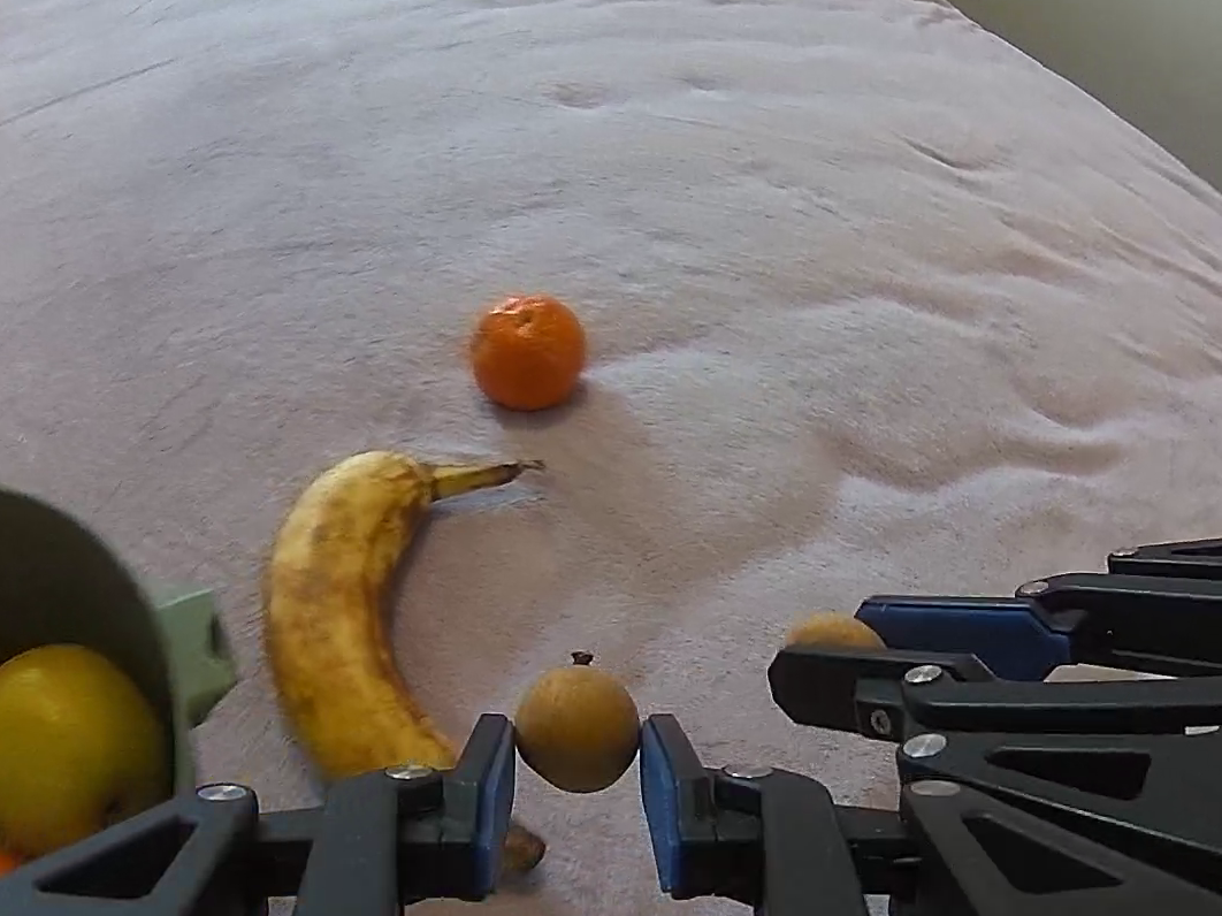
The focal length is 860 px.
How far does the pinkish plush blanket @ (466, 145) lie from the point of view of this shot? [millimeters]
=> 471 millimeters
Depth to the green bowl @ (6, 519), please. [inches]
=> 8 inches
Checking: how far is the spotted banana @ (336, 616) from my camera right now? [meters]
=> 0.24 meters
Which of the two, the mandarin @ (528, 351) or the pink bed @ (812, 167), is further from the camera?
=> the pink bed
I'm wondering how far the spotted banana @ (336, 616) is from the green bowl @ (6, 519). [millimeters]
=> 105 millimeters
